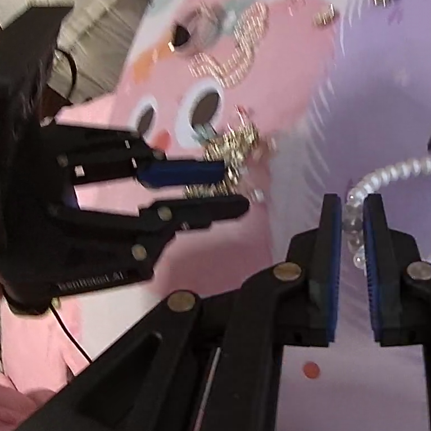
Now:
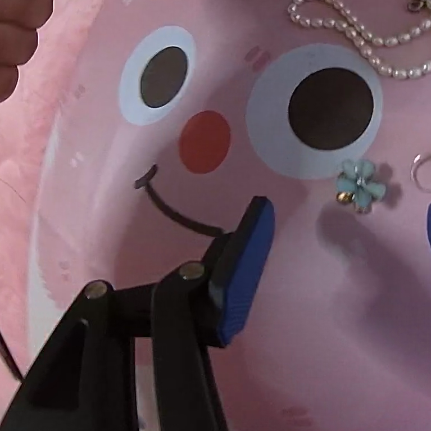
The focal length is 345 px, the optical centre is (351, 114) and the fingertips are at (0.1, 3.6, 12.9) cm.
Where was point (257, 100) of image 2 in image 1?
[179, 119]
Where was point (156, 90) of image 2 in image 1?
[142, 130]
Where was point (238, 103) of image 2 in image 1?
[172, 123]
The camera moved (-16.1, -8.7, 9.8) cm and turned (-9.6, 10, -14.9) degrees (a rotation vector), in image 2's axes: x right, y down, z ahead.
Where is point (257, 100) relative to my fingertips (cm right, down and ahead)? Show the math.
Same point in image 1: (179, 119)
Lens distortion: too large to triangulate
Estimated depth ≈ 17.0 cm
Right of the camera ≈ -4.8 cm
Down from the camera ≈ -0.7 cm
From the fingertips = (right, down, depth) - fingertips = (-4.8, -0.7, 17.0) - (0.1, 3.6, 12.9) = (-4.9, -4.3, 4.1) cm
Would the fingertips close on that exact spot? no
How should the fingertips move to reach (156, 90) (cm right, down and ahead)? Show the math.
Same point in image 1: (142, 130)
Lens distortion: too large to triangulate
Estimated depth ≈ 18.7 cm
Right of the camera ≈ -12.0 cm
Down from the camera ≈ -1.5 cm
From the fingertips = (right, down, depth) - fingertips = (-12.0, -1.5, 18.7) - (0.1, 3.6, 12.9) = (-12.1, -5.1, 5.8) cm
Would the fingertips close on that exact spot? no
